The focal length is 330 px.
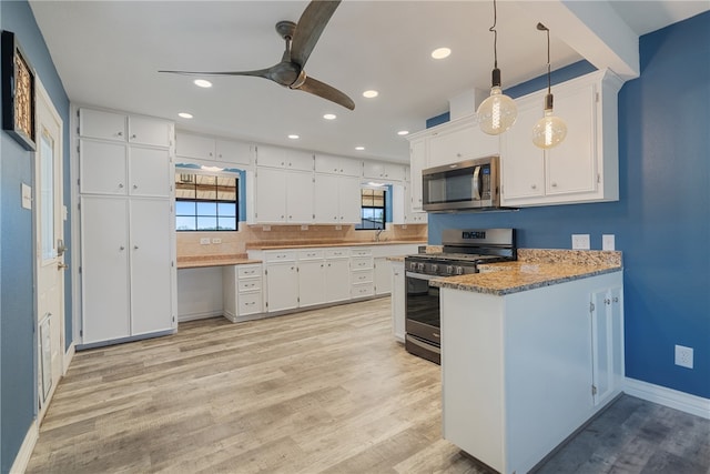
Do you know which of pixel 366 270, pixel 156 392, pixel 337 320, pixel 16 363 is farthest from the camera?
pixel 366 270

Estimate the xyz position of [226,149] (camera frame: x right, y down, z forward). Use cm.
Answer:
(-182, -124, 474)

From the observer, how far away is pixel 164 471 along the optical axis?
5.61 feet

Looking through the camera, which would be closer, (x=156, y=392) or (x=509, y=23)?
(x=509, y=23)

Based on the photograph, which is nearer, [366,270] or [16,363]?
[16,363]

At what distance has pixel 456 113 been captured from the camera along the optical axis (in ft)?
10.8

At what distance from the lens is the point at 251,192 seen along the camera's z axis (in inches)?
195

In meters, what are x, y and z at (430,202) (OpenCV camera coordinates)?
(0.79, -0.36, 3.46)

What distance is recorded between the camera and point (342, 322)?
446 cm

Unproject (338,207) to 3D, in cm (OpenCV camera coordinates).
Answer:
(-28, -53, 588)

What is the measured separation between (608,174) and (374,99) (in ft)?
7.03

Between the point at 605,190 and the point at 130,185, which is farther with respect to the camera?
the point at 130,185

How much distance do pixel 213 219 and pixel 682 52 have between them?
5208 mm

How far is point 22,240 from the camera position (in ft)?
5.91

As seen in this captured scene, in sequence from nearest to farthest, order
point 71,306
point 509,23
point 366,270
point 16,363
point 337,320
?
point 16,363
point 509,23
point 71,306
point 337,320
point 366,270

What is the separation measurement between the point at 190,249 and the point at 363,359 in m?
3.05

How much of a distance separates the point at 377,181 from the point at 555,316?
4.98 m

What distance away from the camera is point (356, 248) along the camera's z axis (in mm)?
5660

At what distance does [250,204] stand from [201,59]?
2571mm

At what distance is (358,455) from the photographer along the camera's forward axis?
1.80 m

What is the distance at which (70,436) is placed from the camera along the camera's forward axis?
2.03m

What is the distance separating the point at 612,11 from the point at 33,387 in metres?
4.17

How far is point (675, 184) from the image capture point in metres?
2.21
